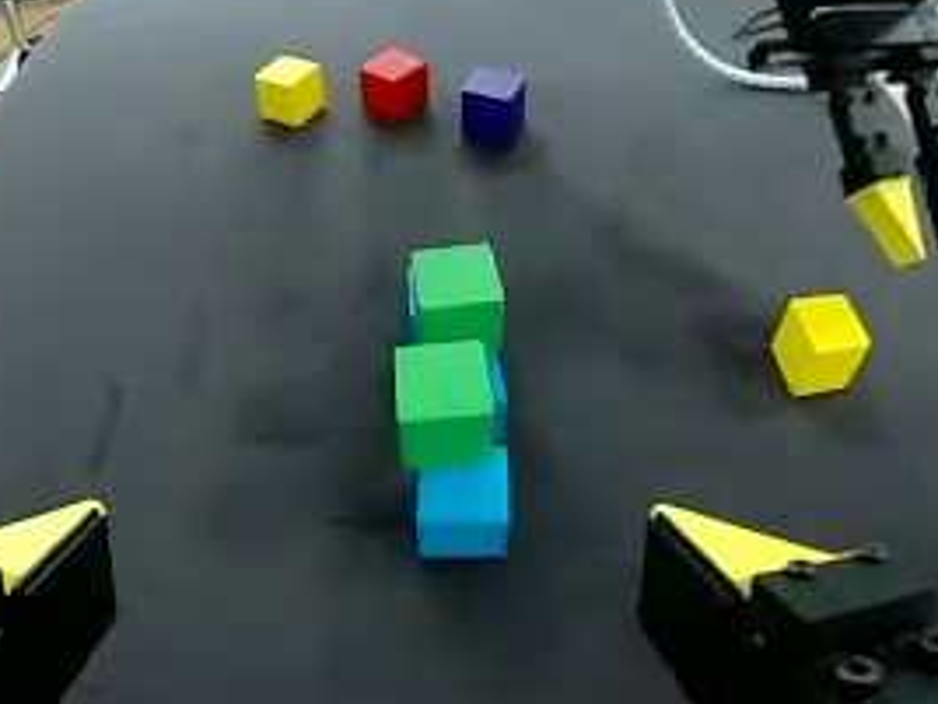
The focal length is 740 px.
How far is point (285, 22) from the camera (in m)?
0.572
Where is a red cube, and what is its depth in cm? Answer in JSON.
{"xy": [397, 82], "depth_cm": 43.1}
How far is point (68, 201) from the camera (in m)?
0.419
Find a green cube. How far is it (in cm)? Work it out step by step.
Pixel: (446, 390)
Edge pixels: (446, 344), (446, 464)
Size in the image = 464 − 344 = 120 px
Real size ≈ 3.9 cm
Depth = focal length × real size / size in the image = 740 × 3.9 / 120 = 24.1 cm
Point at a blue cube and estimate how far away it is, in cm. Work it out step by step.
Pixel: (467, 495)
Edge pixels: (418, 502), (509, 502)
Size in the image = 509 − 418 = 91 px
Real size ≈ 3.0 cm
Depth = focal length × real size / size in the image = 740 × 3.0 / 91 = 24.4 cm
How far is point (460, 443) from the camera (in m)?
0.231
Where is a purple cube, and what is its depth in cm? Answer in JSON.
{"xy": [491, 92], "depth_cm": 41.0}
